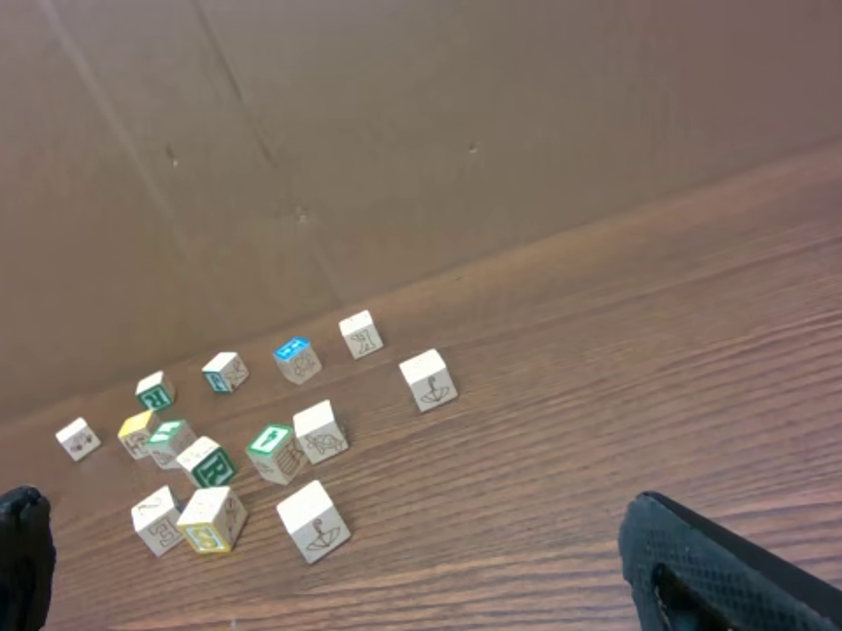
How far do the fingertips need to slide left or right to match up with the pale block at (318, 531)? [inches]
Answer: From here, 0.8 in to the left.
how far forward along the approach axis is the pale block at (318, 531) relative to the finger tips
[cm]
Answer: That'd be 17.8 cm.
